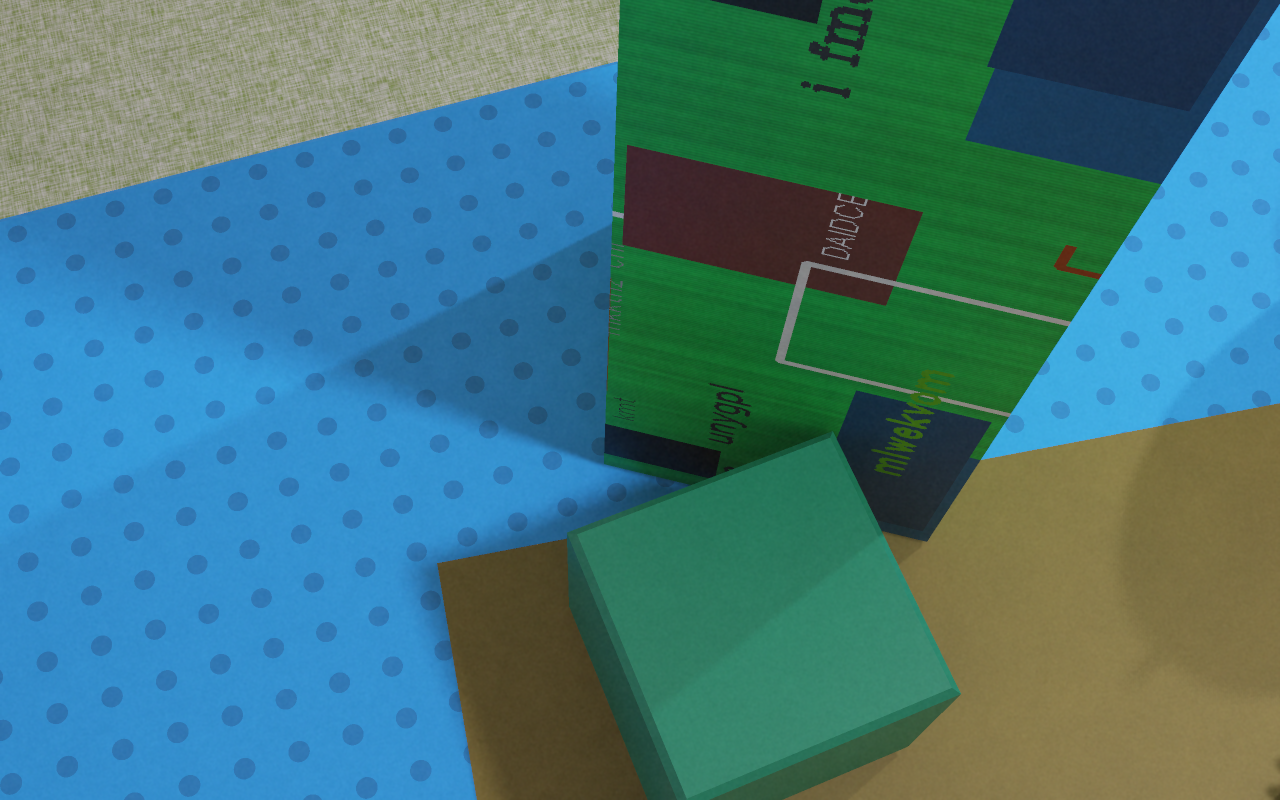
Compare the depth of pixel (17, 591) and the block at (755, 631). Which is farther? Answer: In terms of distance to the camera, between pixel (17, 591) and the block at (755, 631) the larger belongs to pixel (17, 591).
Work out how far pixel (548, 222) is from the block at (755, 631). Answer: The direct distance between pixel (548, 222) and the block at (755, 631) works out to 12.7 cm.
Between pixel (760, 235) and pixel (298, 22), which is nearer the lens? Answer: Measured from the camera, the closer of pixel (298, 22) and pixel (760, 235) is pixel (760, 235).
